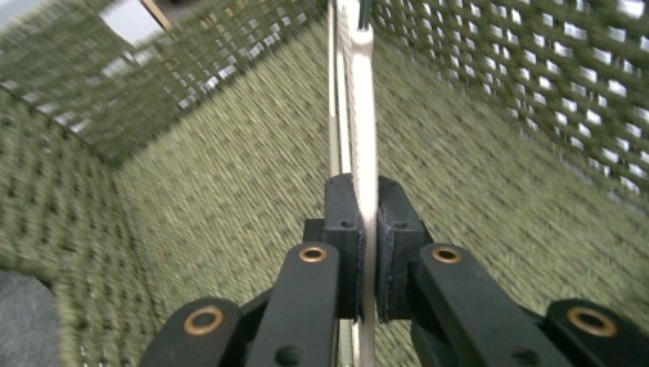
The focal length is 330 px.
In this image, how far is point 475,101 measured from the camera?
0.726 ft

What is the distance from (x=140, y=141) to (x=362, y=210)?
0.272 meters

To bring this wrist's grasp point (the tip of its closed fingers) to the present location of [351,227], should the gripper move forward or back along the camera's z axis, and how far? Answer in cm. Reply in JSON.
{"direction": "back", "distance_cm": 3.3}

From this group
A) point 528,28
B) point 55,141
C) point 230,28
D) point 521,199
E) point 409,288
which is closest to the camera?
point 409,288

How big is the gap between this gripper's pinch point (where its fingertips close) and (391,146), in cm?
12.2

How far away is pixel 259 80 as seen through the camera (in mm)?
289

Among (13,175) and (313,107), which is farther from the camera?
(313,107)

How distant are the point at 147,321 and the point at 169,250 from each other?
0.053 metres

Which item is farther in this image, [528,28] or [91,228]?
[91,228]

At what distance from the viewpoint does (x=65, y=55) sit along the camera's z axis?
223 millimetres

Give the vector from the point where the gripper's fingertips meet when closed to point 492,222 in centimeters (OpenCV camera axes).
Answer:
(8.5, 1.4, 7.3)

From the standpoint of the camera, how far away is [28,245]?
0.155 meters

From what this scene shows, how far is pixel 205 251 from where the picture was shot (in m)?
0.231

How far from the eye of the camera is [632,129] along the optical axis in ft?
0.494

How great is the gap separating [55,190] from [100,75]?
9.4cm

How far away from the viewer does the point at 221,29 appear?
270 mm

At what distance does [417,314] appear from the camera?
0.244ft

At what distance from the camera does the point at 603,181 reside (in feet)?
0.582

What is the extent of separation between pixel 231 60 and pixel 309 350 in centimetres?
29.0

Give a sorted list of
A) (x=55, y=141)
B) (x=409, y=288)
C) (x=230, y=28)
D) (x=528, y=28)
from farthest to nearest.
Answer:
(x=230, y=28) → (x=55, y=141) → (x=528, y=28) → (x=409, y=288)

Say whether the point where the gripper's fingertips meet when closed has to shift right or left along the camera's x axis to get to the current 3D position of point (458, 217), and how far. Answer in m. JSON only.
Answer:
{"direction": "right", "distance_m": 0.068}

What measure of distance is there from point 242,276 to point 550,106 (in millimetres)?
206

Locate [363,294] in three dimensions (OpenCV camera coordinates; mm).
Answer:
(10, 30, 89)

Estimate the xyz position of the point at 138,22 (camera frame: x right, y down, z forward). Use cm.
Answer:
(-66.2, -57.4, 117.0)

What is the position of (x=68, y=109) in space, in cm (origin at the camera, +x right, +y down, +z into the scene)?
(-19.1, -5.5, 24.5)

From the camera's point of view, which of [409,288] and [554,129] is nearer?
[409,288]

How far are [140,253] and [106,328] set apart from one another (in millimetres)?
83
